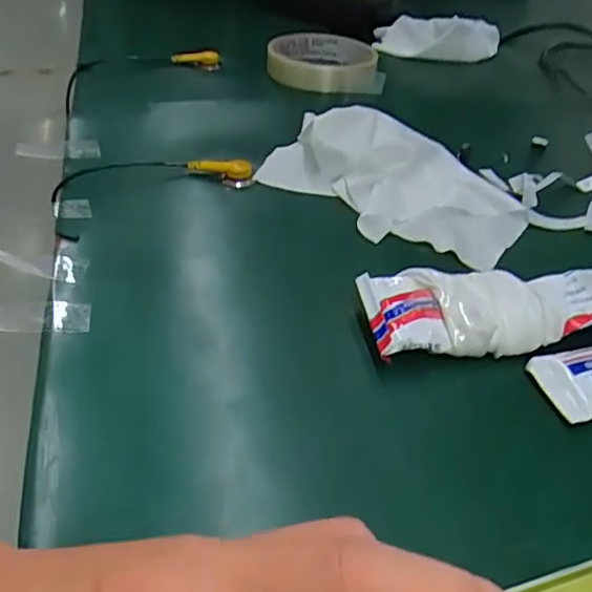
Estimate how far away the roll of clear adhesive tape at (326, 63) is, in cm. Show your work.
Edge pixels: (267, 72), (385, 74)
Actual size ≈ 10.2 cm
Size in the image = √((385 − 267)² + (74 − 72)²) = 118 px
Focal length ≈ 630 px
Distance = focal length × actual size ÷ size in the image = 630 × 10.2 ÷ 118 = 54.5 cm
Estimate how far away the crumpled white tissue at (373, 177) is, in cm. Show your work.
Edge pixels: (298, 134), (511, 245)
Actual size ≈ 14.6 cm
Size in the image = √((511 − 298)² + (245 − 134)²) = 240 px
Distance = focal length × actual size ÷ size in the image = 630 × 14.6 ÷ 240 = 38.3 cm
